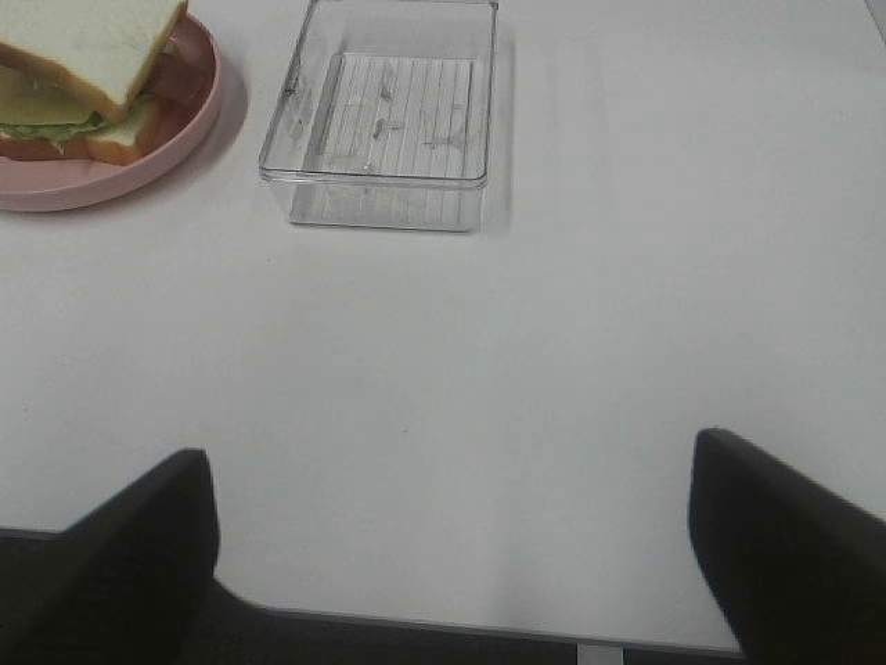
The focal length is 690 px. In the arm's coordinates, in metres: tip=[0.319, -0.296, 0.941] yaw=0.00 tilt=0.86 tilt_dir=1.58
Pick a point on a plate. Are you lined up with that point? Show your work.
Plate: pixel (60, 183)
Where the gripper would land if lowered vertically: (438, 607)
Offset right in the picture ≈ -0.238 m
Offset up in the picture ≈ 0.251 m
Picture right, in the arm's axes = (cos(yaw), sin(yaw)) = (cos(0.00), sin(0.00)) = (1.000, 0.000)
Picture up, in the arm's axes = (-sin(yaw), cos(yaw)) = (0.000, 1.000)
Move = offset right * picture right + offset up * picture up = -0.238 * (1.000, 0.000) + 0.251 * (0.000, 1.000) = (-0.238, 0.251) m
Target = tip + move = (0.319, -0.296) + (-0.238, 0.251) = (0.081, -0.045) m
Length of the move = sqrt((-0.238)^2 + 0.251^2) = 0.346 m
Lined up (within 0.02 m)? 0.346 >= 0.02, so no
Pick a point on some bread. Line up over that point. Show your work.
Bread: pixel (90, 47)
Where the gripper would land if lowered vertically: (438, 607)
Offset right in the picture ≈ -0.209 m
Offset up in the picture ≈ 0.312 m
Picture right, in the arm's axes = (cos(yaw), sin(yaw)) = (cos(0.00), sin(0.00)) = (1.000, 0.000)
Picture up, in the arm's axes = (-sin(yaw), cos(yaw)) = (0.000, 1.000)
Move = offset right * picture right + offset up * picture up = -0.209 * (1.000, 0.000) + 0.312 * (0.000, 1.000) = (-0.209, 0.312) m
Target = tip + move = (0.319, -0.296) + (-0.209, 0.312) = (0.110, 0.016) m
Length of the move = sqrt((-0.209)^2 + 0.312^2) = 0.376 m
Lined up before the move (within 0.02 m)? 0.376 >= 0.02, so no
